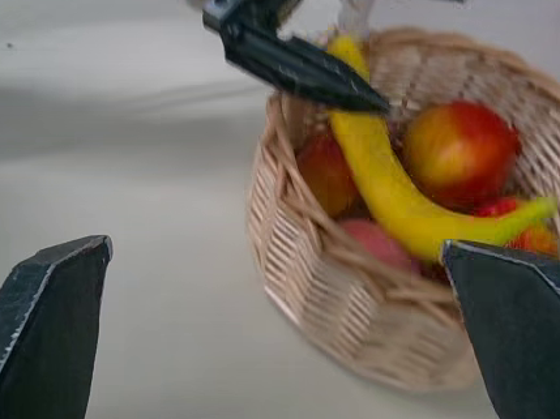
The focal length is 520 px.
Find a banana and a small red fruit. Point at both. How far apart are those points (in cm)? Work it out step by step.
Banana: at (405, 213), depth ~ 27.1 cm
Small red fruit: at (320, 161), depth ~ 31.8 cm
Gap in the image plane ~ 4.8 cm
Depth gap = 31.8 - 27.1 = 4.7 cm
Straight-line distance = sqrt(gap in the image plane**2 + depth gap**2) = sqrt(4.8**2 + 4.7**2) = 6.7 cm
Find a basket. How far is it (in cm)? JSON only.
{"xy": [388, 321], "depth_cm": 23.9}
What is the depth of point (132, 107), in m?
0.40
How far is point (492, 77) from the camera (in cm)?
33.1
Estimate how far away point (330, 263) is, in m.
0.24
